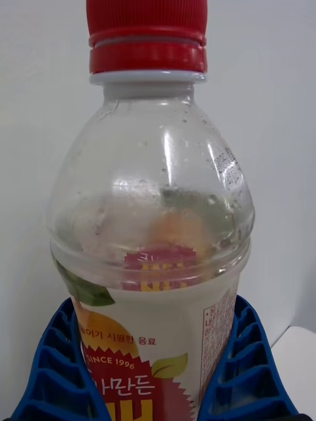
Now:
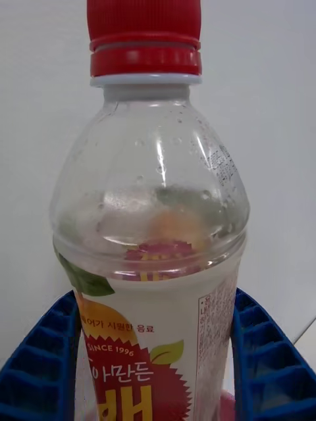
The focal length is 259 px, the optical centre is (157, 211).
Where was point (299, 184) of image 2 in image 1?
[277, 222]
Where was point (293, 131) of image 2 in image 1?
[276, 181]
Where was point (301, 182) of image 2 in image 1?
[278, 220]
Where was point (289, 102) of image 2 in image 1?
[276, 160]
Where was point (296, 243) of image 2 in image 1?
[271, 269]
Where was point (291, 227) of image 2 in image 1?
[268, 255]
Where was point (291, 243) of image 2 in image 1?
[267, 269]
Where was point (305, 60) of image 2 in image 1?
[288, 132]
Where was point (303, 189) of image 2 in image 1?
[279, 226]
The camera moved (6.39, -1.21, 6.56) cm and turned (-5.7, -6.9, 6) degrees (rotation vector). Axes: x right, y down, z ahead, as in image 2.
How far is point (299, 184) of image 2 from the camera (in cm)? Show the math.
Same point in image 1: (277, 222)
Lens distortion: small
Corrected for the turn = (277, 222) rotated by (5.7, 6.9, -6) degrees = (317, 181)
Shift in x = 317 - 299 = 18 px
Pixels from centre = 317 - 157 = 160 px
Depth = (focal length * move right - pixels from centre * move ahead) / shift = (259 * 6.39 - 160 * 6.56) / 18 = (1655.01 - 1049.6) / 18 = 605.41 / 18 = 33.6 cm
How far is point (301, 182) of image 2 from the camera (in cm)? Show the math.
Same point in image 1: (278, 220)
Lens distortion: small
Corrected for the turn = (278, 220) rotated by (5.7, 6.9, -6) degrees = (318, 179)
Shift in x = 318 - 301 = 17 px
Pixels from centre = 318 - 157 = 161 px
Depth = (focal length * move right - pixels from centre * move ahead) / shift = (259 * 6.39 - 161 * 6.56) / 17 = (1655.01 - 1056.16) / 17 = 598.85 / 17 = 35.2 cm
